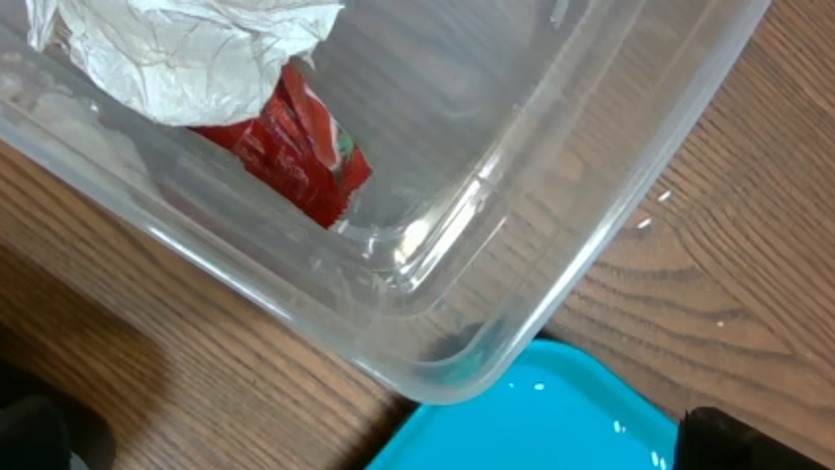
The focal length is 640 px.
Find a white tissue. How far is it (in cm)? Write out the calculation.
Pixel: (181, 34)
Edge pixels: (28, 11), (326, 39)
Apparent size = sqrt((326 - 28)^2 + (39 - 11)^2) = 299 px
Actual size: about 9.5 cm
Distance from the camera = focal length * actual size / apparent size = 640 * 9.5 / 299 = 20.3 cm
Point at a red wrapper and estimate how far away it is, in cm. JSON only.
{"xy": [295, 148], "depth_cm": 22.7}
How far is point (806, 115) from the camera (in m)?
0.28
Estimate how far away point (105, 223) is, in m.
0.26
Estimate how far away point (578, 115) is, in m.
0.27
